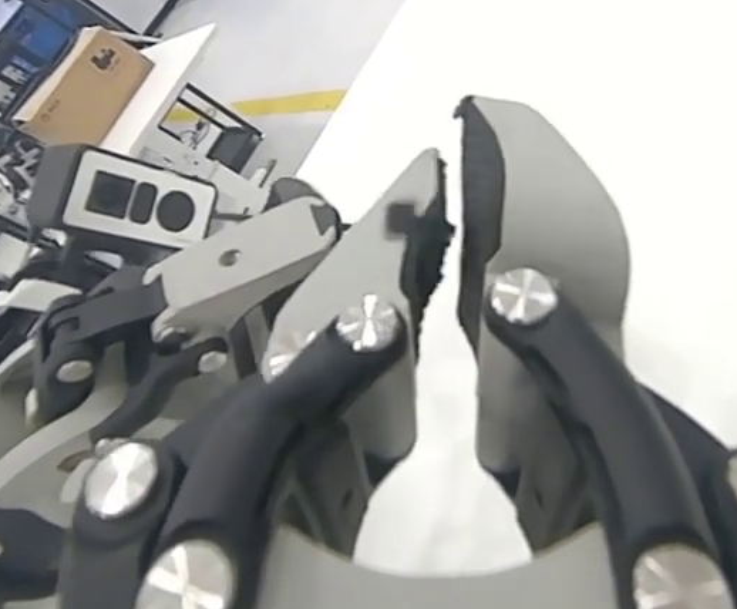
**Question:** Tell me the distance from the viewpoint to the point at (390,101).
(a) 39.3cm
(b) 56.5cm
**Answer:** (b)

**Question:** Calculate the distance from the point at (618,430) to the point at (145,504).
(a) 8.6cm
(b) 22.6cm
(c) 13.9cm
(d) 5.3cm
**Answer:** (d)

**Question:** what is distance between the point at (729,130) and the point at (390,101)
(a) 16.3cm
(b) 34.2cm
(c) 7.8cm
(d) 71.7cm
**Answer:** (b)

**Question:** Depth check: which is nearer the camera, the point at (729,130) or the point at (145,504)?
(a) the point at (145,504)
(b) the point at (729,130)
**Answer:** (a)

